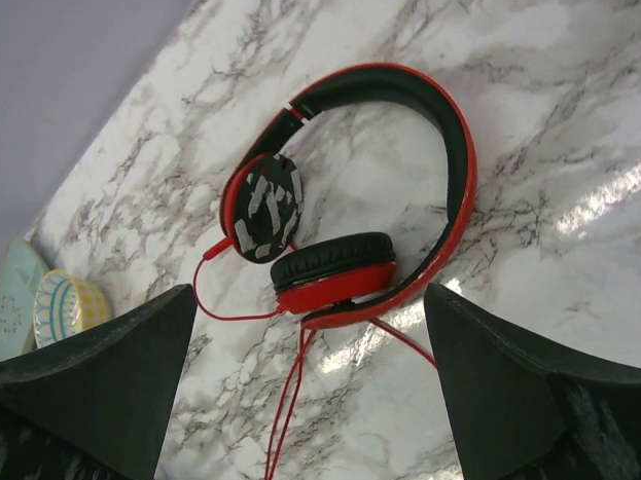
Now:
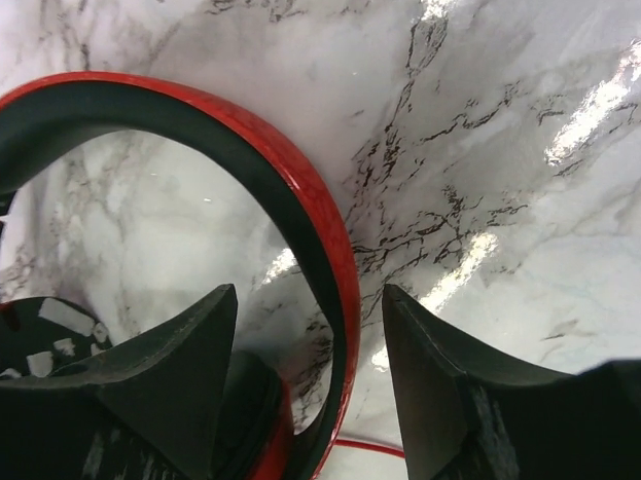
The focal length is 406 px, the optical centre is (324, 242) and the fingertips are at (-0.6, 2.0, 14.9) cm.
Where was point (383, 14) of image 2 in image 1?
[543, 96]
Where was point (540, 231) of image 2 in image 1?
[586, 234]
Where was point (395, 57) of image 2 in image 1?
[542, 116]
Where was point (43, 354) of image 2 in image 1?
[283, 191]
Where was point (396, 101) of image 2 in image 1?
[533, 137]
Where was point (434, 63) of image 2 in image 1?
[561, 125]
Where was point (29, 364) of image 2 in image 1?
[277, 189]
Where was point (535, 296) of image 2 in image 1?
[569, 276]
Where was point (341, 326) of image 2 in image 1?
[453, 219]
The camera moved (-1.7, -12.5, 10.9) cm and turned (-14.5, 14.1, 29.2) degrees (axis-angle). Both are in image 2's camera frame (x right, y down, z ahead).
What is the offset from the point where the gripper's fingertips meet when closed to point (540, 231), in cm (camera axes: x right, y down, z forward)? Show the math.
In image 1: (586, 234)
Lens distortion: small
Without the rotation = (586, 234) rotated by (14.5, -14.1, -29.2) degrees = (419, 39)
Disparity in y = 39 - 231 = -192 px
Pixels from centre = 39 - 242 = -203 px
Depth = (focal length * move down - pixels from centre * move ahead) / disparity = (406 * (-12.5) - (-203) * 10.9) / (-192) = (-5075 - (-2212.7)) / (-192) = -2862.3 / (-192) = 14.9 cm
Right of the camera = (x - centre x) * depth / focal length = (540 - 324) * 14.9 / 406 = 7.9 cm
Down from the camera = (y - centre y) * depth / focal length = (231 - 242) * 14.9 / 406 = -0.4 cm
Offset = (right, down, depth) - fingertips = (7.9, -0.4, 14.9) - (-0.6, 2.0, 14.9) = (8.5, -2.4, 0.0) cm
If I closed now, would that point be between the fingertips? no
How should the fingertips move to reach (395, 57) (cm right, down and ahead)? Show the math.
In image 1: (542, 116)
Lens distortion: small
Without the rotation = (542, 116) rotated by (14.5, -14.1, -29.2) degrees = (333, -66)
Disparity in y = -66 - 57 = -123 px
Pixels from centre = -66 - 242 = -308 px
Depth = (focal length * move down - pixels from centre * move ahead) / disparity = (406 * (-12.5) - (-308) * 10.9) / (-123) = (-5075 - (-3357.2)) / (-123) = -1717.8 / (-123) = 14.0 cm
Right of the camera = (x - centre x) * depth / focal length = (395 - 324) * 14.0 / 406 = 2.4 cm
Down from the camera = (y - centre y) * depth / focal length = (57 - 242) * 14.0 / 406 = -6.4 cm
Offset = (right, down, depth) - fingertips = (2.4, -6.4, 14.0) - (-0.6, 2.0, 14.9) = (3.0, -8.4, -0.9) cm
If I closed now, would that point be between the fingertips? no
